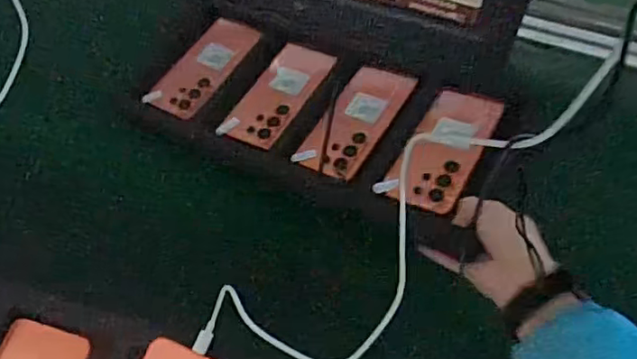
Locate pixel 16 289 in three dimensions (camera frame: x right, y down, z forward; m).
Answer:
(-0.271, 0.098, 0.528)

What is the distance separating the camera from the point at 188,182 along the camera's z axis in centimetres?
62.4

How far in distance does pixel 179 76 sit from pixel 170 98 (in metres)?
0.042

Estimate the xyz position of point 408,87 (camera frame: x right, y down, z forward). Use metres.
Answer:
(0.106, -0.108, 0.693)

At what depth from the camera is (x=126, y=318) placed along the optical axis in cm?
51.7

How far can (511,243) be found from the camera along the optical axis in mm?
480

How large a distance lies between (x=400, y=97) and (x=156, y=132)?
283 mm

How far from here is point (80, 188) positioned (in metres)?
0.588

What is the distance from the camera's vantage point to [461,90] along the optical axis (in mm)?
682

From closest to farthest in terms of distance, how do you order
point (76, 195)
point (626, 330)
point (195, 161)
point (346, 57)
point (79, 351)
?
point (626, 330) → point (79, 351) → point (76, 195) → point (195, 161) → point (346, 57)

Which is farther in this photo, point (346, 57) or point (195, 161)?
point (346, 57)

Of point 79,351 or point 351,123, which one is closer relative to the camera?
point 79,351

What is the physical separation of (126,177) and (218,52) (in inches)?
9.34

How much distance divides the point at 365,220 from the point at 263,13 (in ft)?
1.066

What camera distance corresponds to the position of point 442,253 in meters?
0.582

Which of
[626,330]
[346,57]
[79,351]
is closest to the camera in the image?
[626,330]

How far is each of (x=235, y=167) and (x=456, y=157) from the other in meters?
0.237

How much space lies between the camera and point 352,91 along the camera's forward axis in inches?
27.56

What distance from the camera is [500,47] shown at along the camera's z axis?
0.671m

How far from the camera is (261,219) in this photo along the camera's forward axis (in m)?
0.601

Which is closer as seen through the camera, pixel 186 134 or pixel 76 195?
pixel 76 195

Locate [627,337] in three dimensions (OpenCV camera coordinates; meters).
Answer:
(0.211, 0.108, 0.402)

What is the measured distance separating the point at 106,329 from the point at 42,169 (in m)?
0.186
